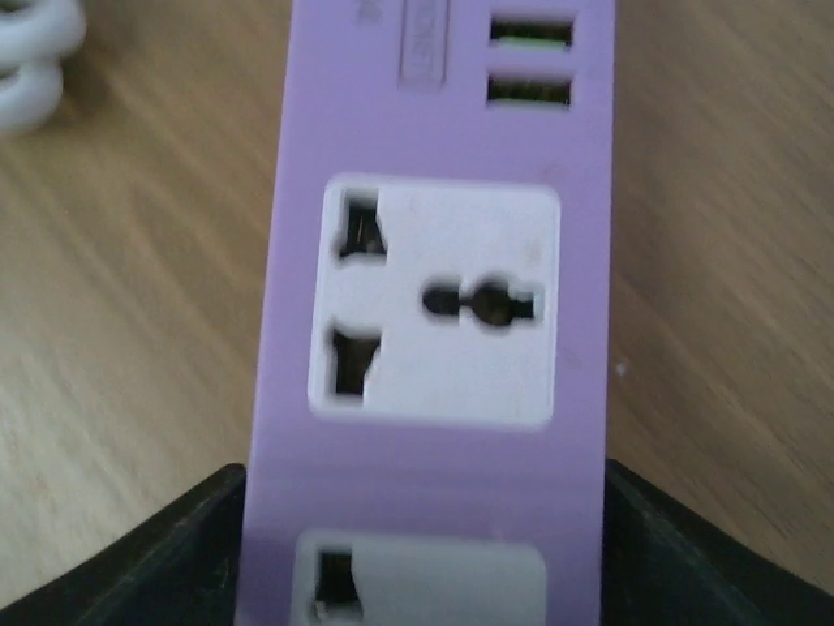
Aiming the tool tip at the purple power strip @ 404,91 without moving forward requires 0.3 cm to the left and 6.8 cm up.
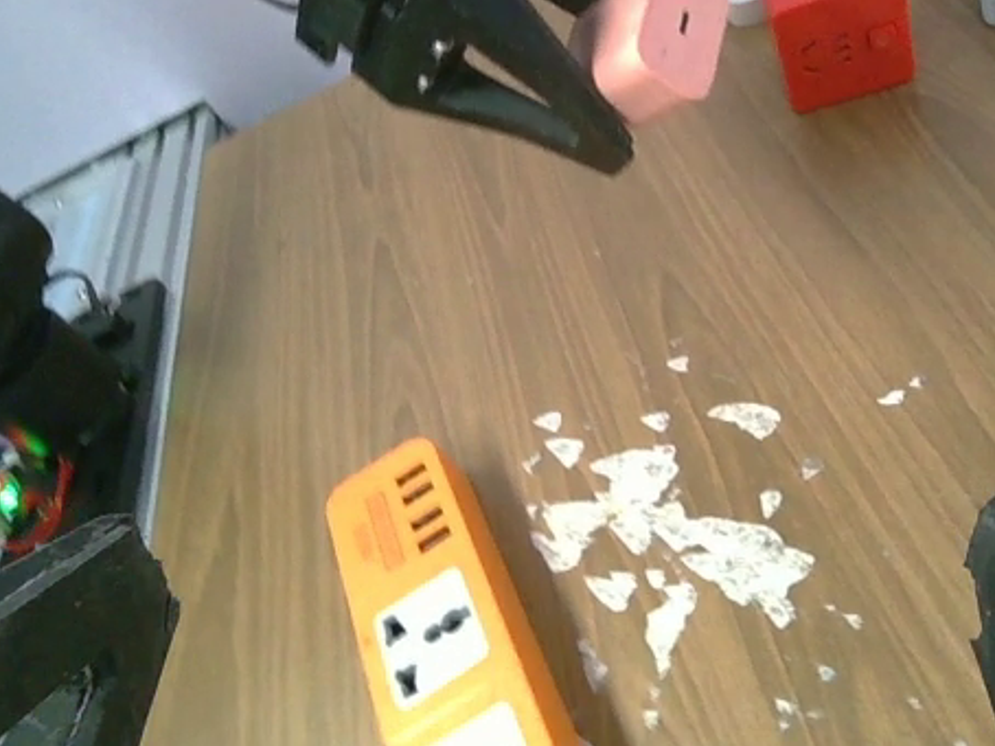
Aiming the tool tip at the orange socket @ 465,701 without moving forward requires 3.0 cm to the left and 15.9 cm down.
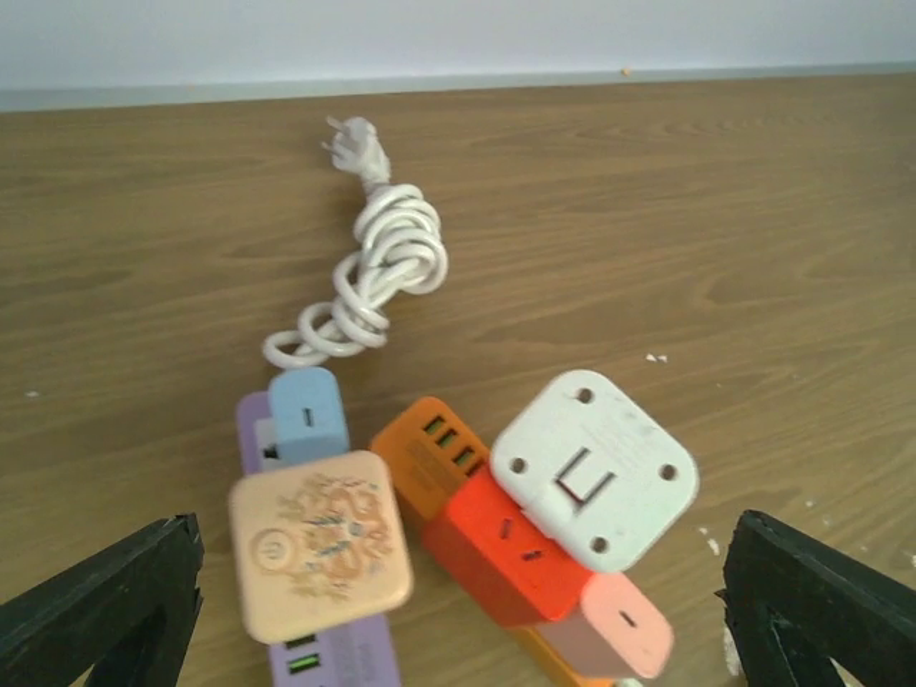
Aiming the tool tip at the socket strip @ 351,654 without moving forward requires 4.5 cm to the left and 14.4 cm down.
